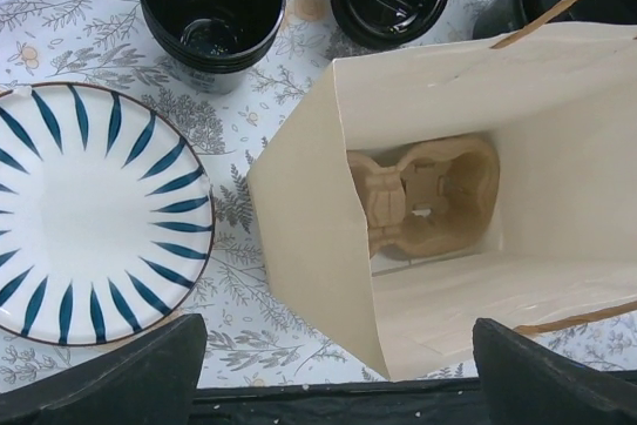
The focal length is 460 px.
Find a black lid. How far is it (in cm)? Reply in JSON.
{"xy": [380, 17], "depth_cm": 36.9}
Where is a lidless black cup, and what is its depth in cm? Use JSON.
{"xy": [216, 31], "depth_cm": 36.7}
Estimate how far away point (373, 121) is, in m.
0.27
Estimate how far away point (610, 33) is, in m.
0.19
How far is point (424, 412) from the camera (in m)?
0.48
